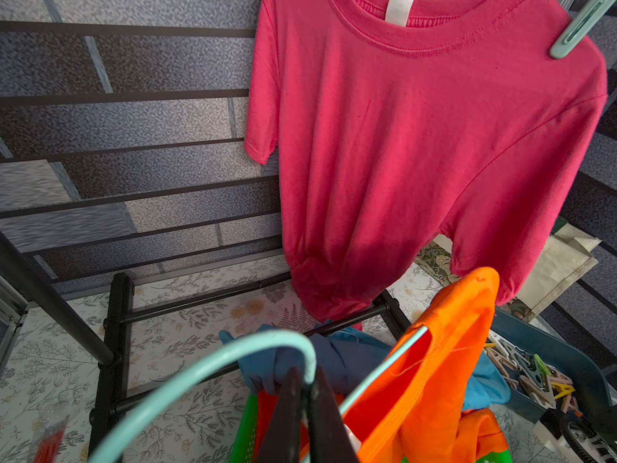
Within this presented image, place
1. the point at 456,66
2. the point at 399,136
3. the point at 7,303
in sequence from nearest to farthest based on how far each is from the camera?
the point at 456,66
the point at 399,136
the point at 7,303

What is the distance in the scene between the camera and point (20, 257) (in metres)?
0.285

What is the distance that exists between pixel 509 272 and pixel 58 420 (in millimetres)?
695

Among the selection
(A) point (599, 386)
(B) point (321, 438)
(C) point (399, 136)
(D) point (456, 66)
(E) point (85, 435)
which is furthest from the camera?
(A) point (599, 386)

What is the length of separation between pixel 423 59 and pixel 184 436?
60.5 centimetres

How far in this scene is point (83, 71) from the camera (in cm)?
37.3

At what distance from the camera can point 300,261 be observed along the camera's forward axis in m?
0.625

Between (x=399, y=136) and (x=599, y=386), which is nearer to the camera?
(x=399, y=136)

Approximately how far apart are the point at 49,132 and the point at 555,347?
0.991 meters

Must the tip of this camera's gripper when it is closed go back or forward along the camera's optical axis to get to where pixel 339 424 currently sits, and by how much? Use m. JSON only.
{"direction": "back", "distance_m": 0.028}

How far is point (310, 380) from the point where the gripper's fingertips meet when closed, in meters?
0.011

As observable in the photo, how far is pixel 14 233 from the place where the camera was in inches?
18.67

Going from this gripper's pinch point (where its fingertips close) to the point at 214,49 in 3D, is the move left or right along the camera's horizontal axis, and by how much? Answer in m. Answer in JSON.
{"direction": "left", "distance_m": 0.151}

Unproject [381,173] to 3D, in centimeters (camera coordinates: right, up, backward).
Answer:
(10.5, 7.8, -37.6)

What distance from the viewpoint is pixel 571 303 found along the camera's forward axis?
638 mm

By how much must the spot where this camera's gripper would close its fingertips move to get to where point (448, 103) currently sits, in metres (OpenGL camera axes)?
(0.159, 0.183, -0.199)

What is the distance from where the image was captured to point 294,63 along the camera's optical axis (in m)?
0.376

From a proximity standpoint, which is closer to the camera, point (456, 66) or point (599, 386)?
point (456, 66)

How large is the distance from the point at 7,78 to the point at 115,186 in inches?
7.47

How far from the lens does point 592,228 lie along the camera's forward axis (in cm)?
58.0

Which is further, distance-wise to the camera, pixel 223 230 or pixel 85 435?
pixel 223 230

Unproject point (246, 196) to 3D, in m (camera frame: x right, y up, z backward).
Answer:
(-0.146, 0.077, -0.612)

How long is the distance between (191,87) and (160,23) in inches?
3.40

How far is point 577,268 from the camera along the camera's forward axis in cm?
48.1

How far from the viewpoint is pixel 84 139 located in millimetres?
425

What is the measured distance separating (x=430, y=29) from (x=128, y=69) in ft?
1.385

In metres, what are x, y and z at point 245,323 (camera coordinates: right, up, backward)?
(-0.137, -0.187, -0.563)
